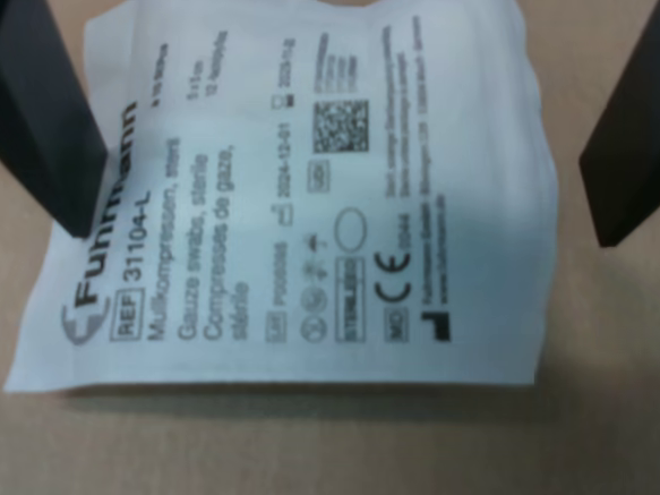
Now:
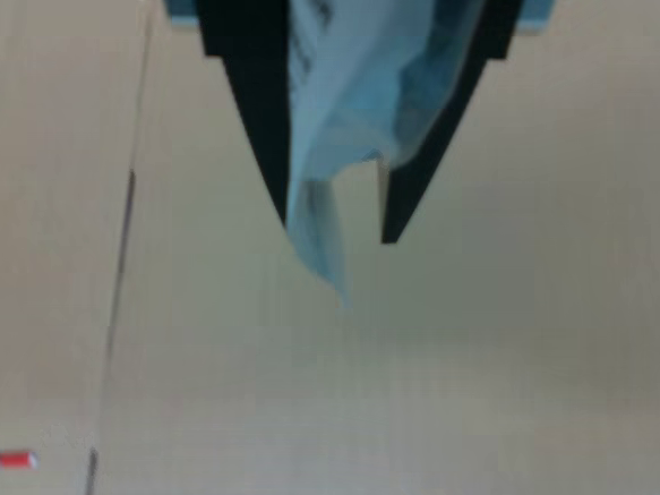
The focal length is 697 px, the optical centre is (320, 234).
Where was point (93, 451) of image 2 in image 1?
out of view
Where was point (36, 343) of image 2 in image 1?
out of view
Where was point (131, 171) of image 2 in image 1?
out of view
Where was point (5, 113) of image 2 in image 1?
out of view
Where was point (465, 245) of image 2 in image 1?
out of view
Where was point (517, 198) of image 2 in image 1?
out of view
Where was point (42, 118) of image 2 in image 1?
out of view
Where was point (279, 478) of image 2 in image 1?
out of view
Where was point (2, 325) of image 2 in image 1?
out of view
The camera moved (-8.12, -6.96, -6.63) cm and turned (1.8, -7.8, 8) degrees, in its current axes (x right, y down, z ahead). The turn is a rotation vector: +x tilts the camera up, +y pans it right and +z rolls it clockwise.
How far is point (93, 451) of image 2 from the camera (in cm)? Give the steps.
Same point in image 1: out of view, so can't triangulate
Estimated depth ~ 24.5 cm
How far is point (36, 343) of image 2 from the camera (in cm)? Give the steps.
Same point in image 1: out of view, so can't triangulate
Estimated depth ~ 26.7 cm
